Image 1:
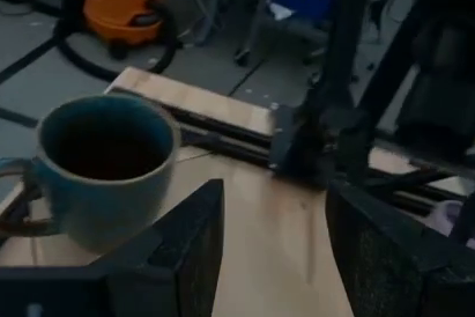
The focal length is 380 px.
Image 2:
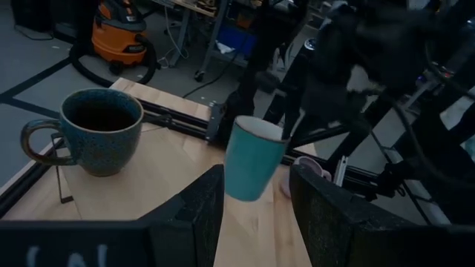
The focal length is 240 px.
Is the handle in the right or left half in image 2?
Left
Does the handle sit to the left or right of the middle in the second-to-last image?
Left
